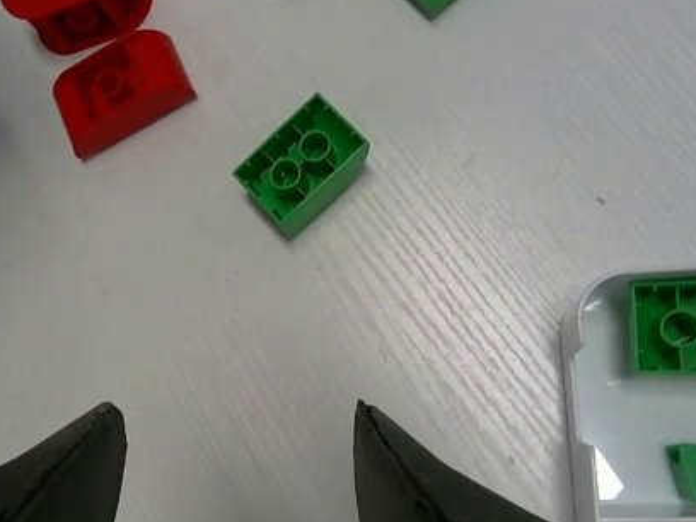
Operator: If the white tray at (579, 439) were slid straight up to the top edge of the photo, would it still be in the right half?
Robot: Yes
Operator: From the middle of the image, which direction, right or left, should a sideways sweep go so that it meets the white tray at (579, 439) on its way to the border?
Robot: Right
